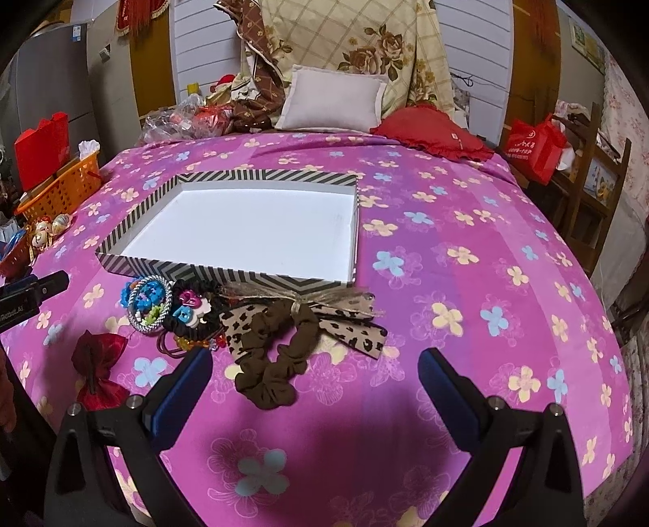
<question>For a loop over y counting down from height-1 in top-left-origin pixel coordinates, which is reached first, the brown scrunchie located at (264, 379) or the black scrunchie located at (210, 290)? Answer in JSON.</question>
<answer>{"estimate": "the brown scrunchie"}</answer>
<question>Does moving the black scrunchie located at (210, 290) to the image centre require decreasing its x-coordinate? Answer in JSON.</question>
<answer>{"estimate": "no"}</answer>
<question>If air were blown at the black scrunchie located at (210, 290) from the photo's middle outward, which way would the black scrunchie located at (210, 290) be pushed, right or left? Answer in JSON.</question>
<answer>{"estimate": "left"}</answer>
